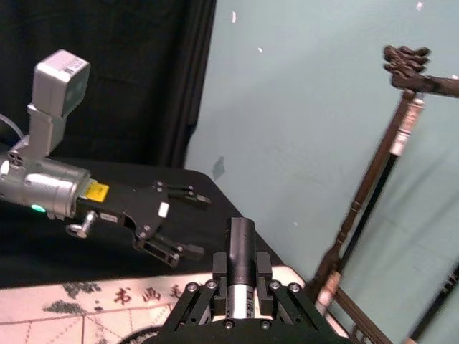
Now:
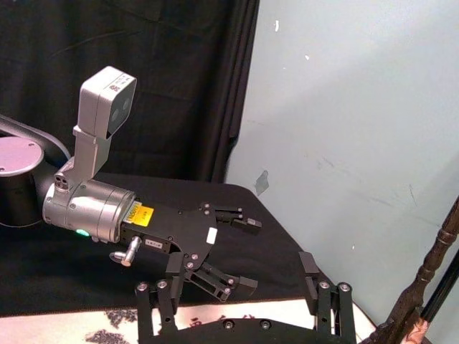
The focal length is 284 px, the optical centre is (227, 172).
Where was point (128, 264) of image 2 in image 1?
[84, 235]
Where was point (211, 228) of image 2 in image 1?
[162, 203]
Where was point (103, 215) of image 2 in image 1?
[59, 191]
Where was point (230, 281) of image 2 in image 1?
[179, 248]
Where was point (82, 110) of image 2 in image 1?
[37, 89]
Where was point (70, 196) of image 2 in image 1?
[25, 172]
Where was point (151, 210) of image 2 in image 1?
[106, 187]
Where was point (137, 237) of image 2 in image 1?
[92, 211]
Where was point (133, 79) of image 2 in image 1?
[87, 63]
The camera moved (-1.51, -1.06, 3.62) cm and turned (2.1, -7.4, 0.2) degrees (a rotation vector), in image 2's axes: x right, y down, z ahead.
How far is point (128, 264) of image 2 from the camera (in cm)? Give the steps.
Same point in image 1: (84, 235)
Lens distortion: small
With the camera's turn undone = (84, 235) rotated by (-2.1, 7.4, -0.2) degrees = (127, 243)
Shift in y = 243 - 264 = -21 px
Pixels from centre = 243 - 172 = 71 px
Depth = (focal length · move down - pixels from centre · move ahead) / shift = (284 · (-1.06) - 71 · 3.62) / (-21) = (-301.04 - 257.02) / (-21) = -558.06 / (-21) = 26.6 cm
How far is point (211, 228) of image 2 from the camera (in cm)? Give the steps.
Same point in image 1: (162, 203)
Lens distortion: small
With the camera's turn undone = (162, 203) rotated by (-2.1, 7.4, -0.2) degrees = (200, 213)
Shift in y = 213 - 228 = -15 px
Pixels from centre = 213 - 172 = 41 px
Depth = (focal length · move down - pixels from centre · move ahead) / shift = (284 · (-1.06) - 41 · 3.62) / (-15) = (-301.04 - 148.42) / (-15) = -449.46 / (-15) = 30.0 cm
